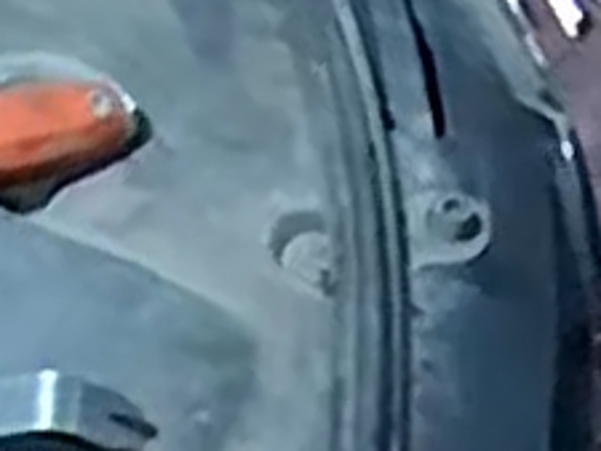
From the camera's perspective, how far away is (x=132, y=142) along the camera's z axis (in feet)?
2.285

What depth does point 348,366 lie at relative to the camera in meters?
0.652

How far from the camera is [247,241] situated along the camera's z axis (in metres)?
0.693

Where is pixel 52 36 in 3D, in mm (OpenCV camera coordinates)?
(-103, -79, 733)

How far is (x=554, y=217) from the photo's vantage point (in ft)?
2.499

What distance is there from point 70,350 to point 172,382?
3.7cm

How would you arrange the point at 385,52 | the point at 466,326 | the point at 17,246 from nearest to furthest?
the point at 17,246, the point at 466,326, the point at 385,52

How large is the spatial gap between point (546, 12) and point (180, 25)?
4.886ft

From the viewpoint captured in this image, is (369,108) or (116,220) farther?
(369,108)

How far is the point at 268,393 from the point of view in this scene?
640mm

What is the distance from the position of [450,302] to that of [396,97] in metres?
0.106

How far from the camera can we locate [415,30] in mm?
792

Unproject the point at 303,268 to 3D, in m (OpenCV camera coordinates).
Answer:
(0.001, 0.017, 0.695)

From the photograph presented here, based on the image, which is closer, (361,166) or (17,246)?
(17,246)

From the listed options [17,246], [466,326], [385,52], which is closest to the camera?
[17,246]

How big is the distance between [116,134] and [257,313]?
0.293ft

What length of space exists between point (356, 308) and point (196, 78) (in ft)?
0.422

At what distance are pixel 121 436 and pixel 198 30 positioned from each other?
0.222m

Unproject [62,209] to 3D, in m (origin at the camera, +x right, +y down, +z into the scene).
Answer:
(-0.090, -0.006, 0.669)

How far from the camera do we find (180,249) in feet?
2.208

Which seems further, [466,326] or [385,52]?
[385,52]

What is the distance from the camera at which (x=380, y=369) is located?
66.5 cm

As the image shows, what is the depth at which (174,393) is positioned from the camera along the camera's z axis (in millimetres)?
612
